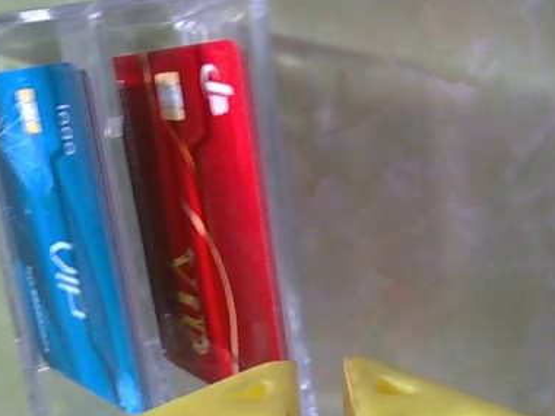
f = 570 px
Pixel (364, 167) or pixel (222, 399), which one's closer?
Answer:
pixel (222, 399)
Find the difference in distance from the camera, pixel (48, 374) versus pixel (79, 94). [inches]
Answer:
2.7
From this vantage point, how far off is pixel (405, 356) in inches?
Answer:
7.8
Estimate the distance that separates pixel (79, 94) and pixel (364, 167). [inches]
Answer:
3.6
If I'm looking through this camera, how far away is pixel (554, 253) in inches?
Answer:
7.6
